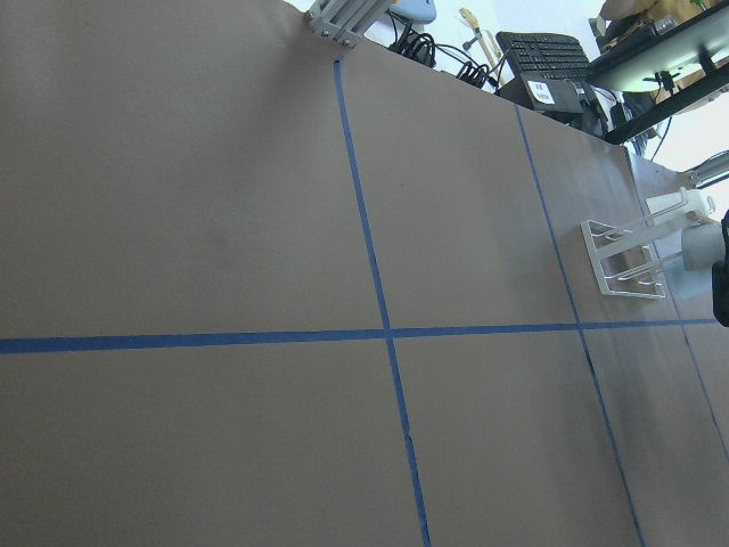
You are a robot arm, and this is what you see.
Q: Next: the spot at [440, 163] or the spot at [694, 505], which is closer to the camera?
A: spot at [440, 163]
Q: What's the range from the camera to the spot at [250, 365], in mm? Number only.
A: 448
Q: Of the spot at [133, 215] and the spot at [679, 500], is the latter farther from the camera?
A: yes
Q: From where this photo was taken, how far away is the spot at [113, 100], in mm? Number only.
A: 449
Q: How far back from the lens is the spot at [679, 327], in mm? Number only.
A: 1054
